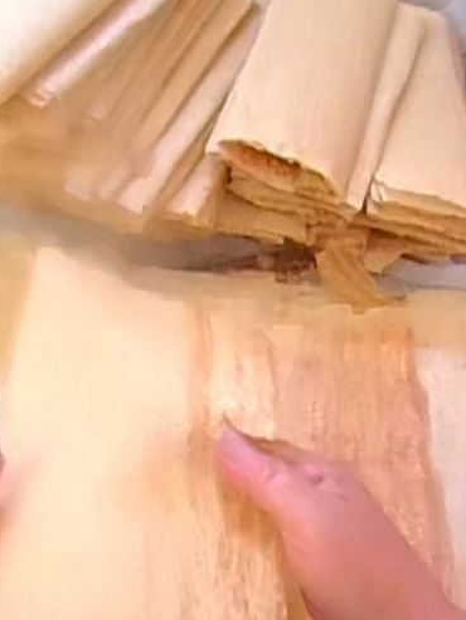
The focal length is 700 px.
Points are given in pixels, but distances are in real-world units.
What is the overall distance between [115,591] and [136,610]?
0.043 ft

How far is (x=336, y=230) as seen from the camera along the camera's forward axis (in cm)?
55.1

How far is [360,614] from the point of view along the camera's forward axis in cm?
28.4

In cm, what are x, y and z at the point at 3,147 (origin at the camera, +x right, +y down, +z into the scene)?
(-15.2, -10.7, 47.5)

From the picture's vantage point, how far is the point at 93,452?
0.341m

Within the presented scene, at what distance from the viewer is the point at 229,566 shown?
30.6 cm

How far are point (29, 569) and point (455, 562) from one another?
0.259 metres

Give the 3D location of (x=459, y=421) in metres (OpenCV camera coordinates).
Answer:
(0.160, 0.079, 0.494)

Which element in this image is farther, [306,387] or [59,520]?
[306,387]

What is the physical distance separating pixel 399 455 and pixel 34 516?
9.99 inches

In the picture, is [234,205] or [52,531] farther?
[234,205]

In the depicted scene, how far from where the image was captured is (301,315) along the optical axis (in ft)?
1.763

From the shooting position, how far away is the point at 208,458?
32.9 cm

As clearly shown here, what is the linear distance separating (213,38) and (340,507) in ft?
1.350

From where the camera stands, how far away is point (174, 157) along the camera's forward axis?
0.523 meters

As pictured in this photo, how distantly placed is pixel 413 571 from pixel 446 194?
35.3 centimetres

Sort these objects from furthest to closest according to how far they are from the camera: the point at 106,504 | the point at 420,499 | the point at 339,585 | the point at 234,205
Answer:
the point at 234,205 → the point at 420,499 → the point at 106,504 → the point at 339,585

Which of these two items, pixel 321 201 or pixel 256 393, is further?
pixel 321 201

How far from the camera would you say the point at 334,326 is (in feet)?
1.741

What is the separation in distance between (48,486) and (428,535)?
0.792 ft

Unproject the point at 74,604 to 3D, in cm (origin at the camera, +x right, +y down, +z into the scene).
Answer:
(-7.0, 13.0, 29.8)

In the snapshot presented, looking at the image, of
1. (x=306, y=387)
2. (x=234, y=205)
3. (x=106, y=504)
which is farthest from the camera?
(x=234, y=205)

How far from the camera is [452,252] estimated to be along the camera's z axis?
1.923 feet
